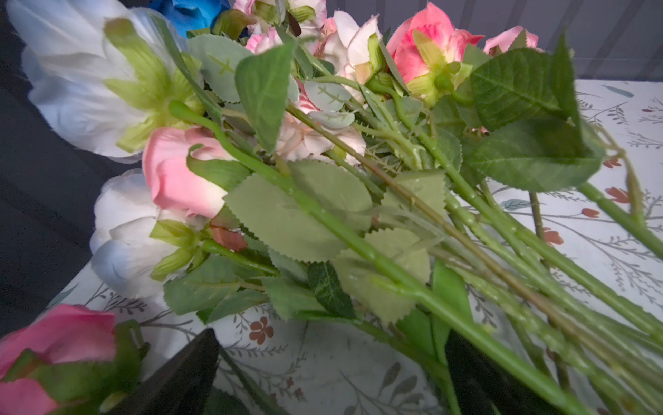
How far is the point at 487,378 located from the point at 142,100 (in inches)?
7.09

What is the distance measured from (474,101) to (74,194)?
33.3 centimetres

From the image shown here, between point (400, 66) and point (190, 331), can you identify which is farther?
point (400, 66)

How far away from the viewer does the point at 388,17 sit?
0.326 metres

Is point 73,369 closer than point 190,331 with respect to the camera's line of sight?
Yes

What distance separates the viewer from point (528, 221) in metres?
0.170

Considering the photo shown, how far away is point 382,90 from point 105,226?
0.645 feet

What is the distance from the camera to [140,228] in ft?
0.438

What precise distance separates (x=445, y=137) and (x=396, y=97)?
0.044 m

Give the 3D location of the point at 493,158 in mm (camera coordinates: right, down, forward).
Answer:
(74, -21, 107)

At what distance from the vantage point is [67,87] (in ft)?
0.352

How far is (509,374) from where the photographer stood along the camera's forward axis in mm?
68

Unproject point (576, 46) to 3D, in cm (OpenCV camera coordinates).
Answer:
(31.1, -19.2, 29.4)

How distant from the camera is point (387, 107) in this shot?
0.160 m

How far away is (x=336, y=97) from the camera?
6.29 inches

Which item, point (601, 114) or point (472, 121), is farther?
point (601, 114)

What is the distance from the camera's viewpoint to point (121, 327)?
125mm
